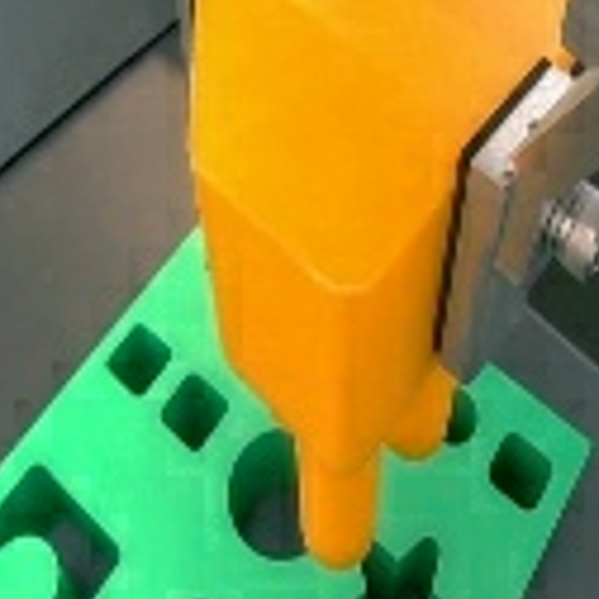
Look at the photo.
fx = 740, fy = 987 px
Which is nearer to the camera, would you say: point [387, 7] or point [568, 325]? Answer: Comparing point [387, 7] with point [568, 325], the nearer to the camera is point [387, 7].
please estimate depth for point [7, 558] Answer: Seen from the camera, point [7, 558] lies at a depth of 34.4 cm.
Of point [339, 7] and point [192, 192], which is a longer way from the camera? Answer: Between point [192, 192] and point [339, 7], the one that lies farther from the camera is point [192, 192].
What's the distance from my viewpoint to point [259, 97]? Answer: The scene depth at point [259, 97] is 12.5 cm.
